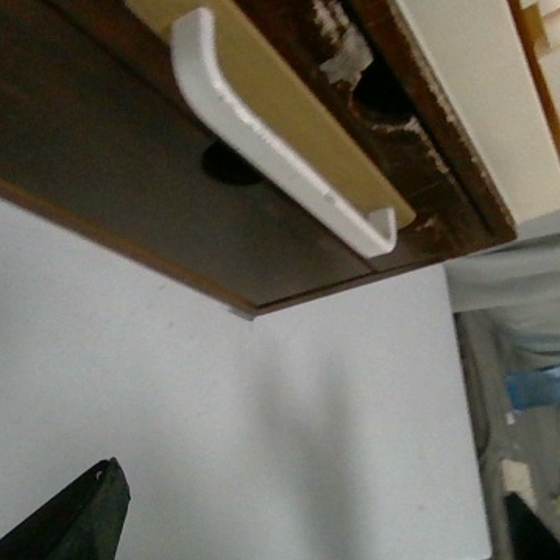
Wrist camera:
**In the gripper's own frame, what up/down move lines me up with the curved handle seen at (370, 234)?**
1.6 in down

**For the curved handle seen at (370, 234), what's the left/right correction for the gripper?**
0.8 in to the right

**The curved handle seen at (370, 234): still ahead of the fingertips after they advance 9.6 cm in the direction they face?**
yep

